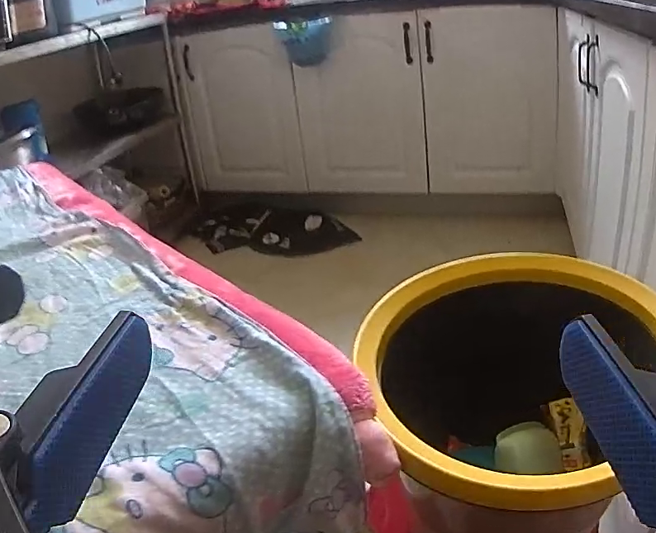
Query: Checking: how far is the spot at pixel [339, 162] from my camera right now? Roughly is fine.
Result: Approximately 1.6m.
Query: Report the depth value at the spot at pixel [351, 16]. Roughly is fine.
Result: Somewhere near 1.4m.
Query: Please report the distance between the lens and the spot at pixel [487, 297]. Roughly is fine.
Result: Around 0.5m.
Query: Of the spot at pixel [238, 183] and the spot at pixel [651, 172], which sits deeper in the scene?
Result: It's the spot at pixel [238, 183].
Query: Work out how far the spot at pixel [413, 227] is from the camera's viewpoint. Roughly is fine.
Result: It's about 1.6m away.
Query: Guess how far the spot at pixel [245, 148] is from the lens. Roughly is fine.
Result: It's about 1.7m away.
